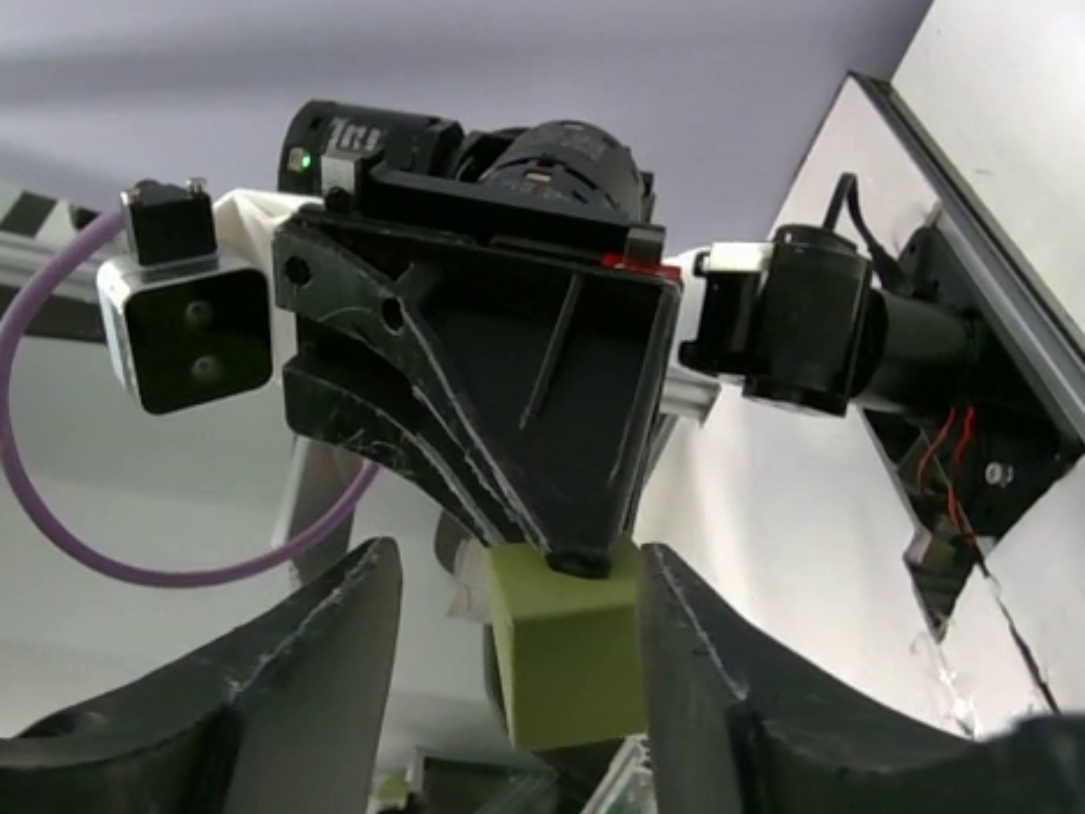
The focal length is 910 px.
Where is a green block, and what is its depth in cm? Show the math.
Pixel: (563, 630)
Endpoints: (562, 574), (570, 745)
Span in pixels = √((570 - 562)² + (745 - 574)²) = 171 px
Actual span ≈ 3.0 cm
Depth = focal length × actual span / span in pixels = 910 × 3.0 / 171 = 16.0 cm
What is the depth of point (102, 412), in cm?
275.7
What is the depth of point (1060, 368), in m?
0.416
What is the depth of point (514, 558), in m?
0.167
